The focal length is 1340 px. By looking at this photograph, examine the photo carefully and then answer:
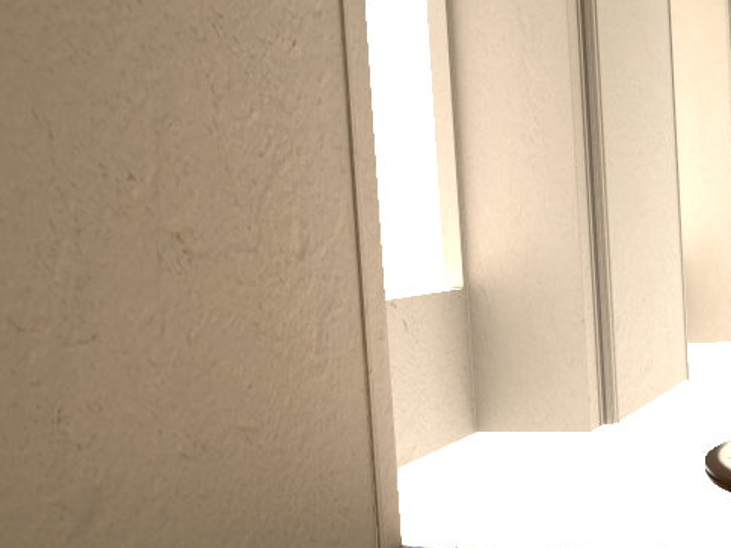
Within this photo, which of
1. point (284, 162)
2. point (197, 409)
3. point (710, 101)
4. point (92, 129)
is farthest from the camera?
point (710, 101)

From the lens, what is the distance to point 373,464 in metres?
6.08

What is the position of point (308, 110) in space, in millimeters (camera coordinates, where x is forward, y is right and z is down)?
(5681, -240, -683)

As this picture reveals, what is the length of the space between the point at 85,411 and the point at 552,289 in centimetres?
653

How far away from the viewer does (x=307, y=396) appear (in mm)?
5507

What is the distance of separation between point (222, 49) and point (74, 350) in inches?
58.9

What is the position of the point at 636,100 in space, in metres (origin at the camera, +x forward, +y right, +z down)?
(11.72, 2.32, -1.48)

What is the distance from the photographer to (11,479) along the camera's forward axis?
3726 millimetres

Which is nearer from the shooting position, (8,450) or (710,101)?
(8,450)

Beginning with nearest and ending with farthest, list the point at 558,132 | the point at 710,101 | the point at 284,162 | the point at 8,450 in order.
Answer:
the point at 8,450, the point at 284,162, the point at 558,132, the point at 710,101

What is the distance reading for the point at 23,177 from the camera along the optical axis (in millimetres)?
3877

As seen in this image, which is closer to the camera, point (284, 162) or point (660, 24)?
point (284, 162)

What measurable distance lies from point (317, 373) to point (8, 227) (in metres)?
2.07

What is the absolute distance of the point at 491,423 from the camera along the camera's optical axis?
10420mm

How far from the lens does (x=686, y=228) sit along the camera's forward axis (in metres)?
17.6

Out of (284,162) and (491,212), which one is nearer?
(284,162)

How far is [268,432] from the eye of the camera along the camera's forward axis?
17.0 ft

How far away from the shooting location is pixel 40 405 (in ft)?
12.7

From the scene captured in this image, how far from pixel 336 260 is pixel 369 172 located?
772 mm

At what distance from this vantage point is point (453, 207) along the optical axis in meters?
10.4

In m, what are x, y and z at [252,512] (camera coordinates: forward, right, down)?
(5.01, -0.43, 0.90)

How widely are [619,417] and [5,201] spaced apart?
7.52m

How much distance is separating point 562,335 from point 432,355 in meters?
1.12
